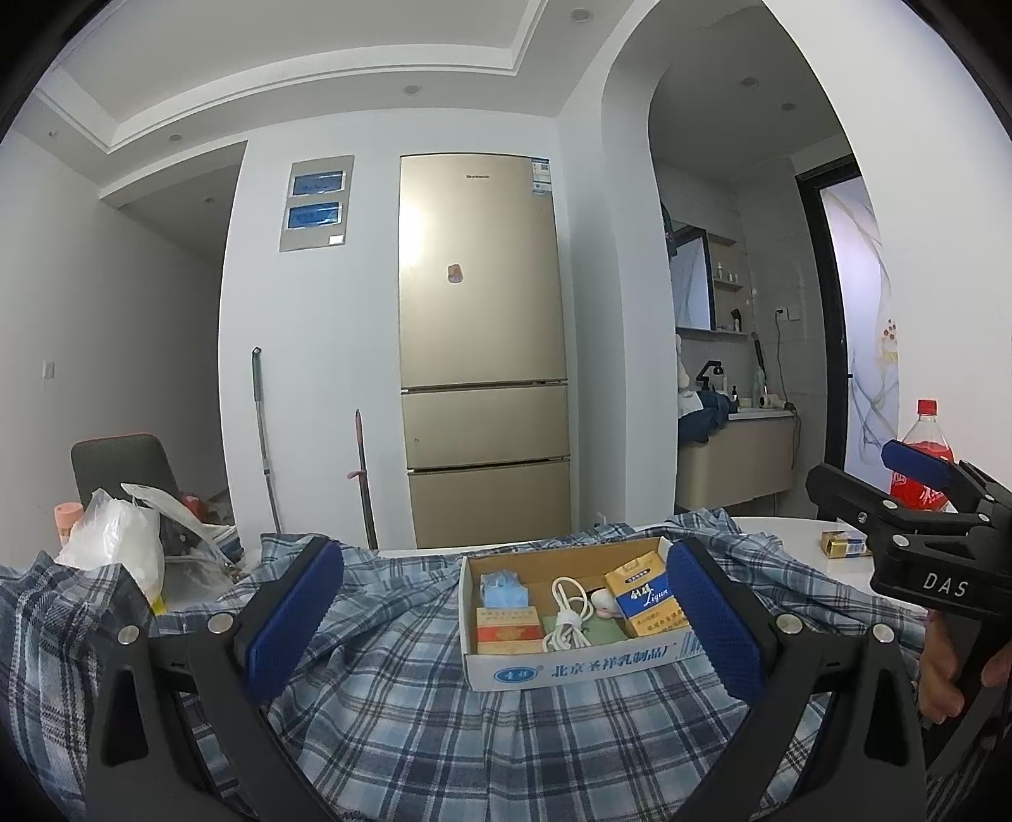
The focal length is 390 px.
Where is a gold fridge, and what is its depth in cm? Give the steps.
Pixel: (481, 404)
Edge pixels: (400, 352), (563, 345)
Size in the image = √((563 - 400)² + (352 - 345)²) = 163 px
Real size ≈ 51.5 cm
Depth = focal length · real size / size in the image = 390 · 51.5 / 163 = 123.2 cm
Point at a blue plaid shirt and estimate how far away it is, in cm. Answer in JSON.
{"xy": [405, 714], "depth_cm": 21.9}
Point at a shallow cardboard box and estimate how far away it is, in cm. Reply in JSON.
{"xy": [569, 667], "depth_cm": 24.7}
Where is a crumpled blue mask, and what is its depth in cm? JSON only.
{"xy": [503, 588], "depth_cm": 34.9}
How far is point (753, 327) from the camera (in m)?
1.973
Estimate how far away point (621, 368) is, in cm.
140.4
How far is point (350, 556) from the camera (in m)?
0.471
